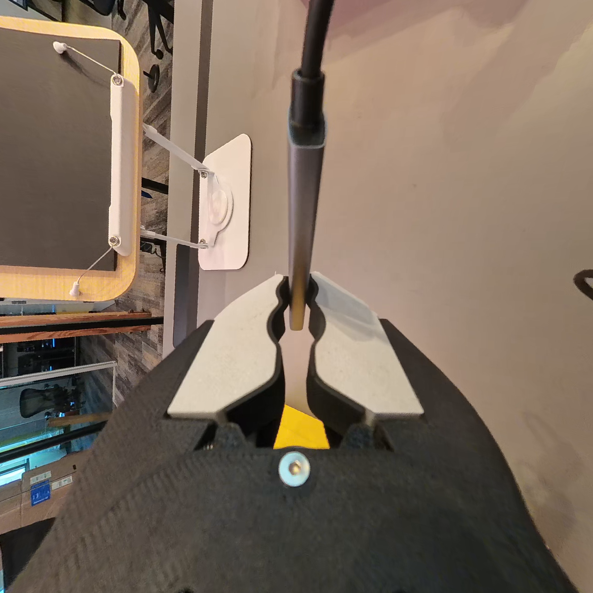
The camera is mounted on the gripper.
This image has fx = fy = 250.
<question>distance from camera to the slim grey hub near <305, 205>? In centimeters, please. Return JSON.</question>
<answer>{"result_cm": 7.1}</answer>
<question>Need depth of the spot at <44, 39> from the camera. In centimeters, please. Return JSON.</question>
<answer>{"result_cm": 30.3}</answer>
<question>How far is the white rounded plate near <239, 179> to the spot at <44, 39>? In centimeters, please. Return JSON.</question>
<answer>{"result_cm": 26.8}</answer>
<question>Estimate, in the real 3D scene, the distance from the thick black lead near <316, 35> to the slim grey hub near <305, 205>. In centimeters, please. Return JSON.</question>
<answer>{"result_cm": 3.4}</answer>
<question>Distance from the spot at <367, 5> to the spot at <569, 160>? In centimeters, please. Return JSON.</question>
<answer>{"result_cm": 26.9}</answer>
